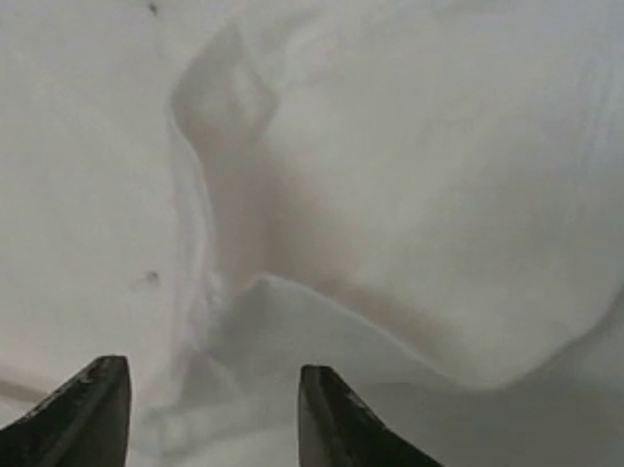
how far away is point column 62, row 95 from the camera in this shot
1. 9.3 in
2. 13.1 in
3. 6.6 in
1.
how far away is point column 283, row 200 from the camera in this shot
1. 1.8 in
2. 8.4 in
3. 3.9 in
2.
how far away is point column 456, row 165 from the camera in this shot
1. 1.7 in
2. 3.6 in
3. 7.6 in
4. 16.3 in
3.
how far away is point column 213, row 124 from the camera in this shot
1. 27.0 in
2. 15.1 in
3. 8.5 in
3.
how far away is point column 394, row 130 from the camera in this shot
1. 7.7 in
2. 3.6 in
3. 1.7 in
1.
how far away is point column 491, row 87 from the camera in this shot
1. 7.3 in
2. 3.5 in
1.
